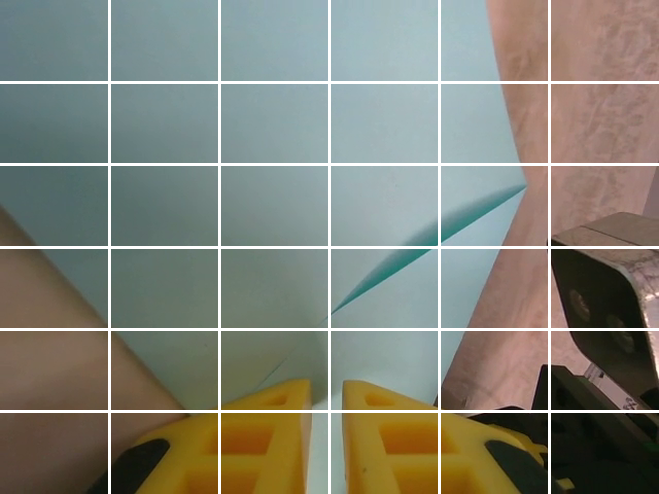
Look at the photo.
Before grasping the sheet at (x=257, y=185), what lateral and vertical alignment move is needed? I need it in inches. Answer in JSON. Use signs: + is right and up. {"right_in": -0.5, "up_in": 2.0}
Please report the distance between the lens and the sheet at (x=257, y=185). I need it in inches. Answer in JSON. {"value_in": 2.8}
